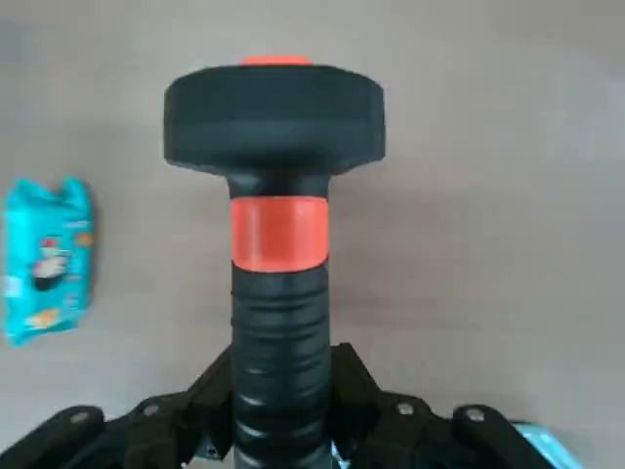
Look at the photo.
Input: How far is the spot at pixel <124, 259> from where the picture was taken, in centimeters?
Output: Roughly 32.3 cm.
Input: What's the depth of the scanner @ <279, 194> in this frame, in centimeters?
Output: Roughly 9.0 cm.
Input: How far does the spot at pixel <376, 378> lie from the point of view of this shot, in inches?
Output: Roughly 14.4 in.
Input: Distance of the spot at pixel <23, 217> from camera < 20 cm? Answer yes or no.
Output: No.
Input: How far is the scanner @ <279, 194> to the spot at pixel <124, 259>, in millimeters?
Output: Roughly 282 mm.
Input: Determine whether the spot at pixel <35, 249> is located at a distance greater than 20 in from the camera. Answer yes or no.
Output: No.
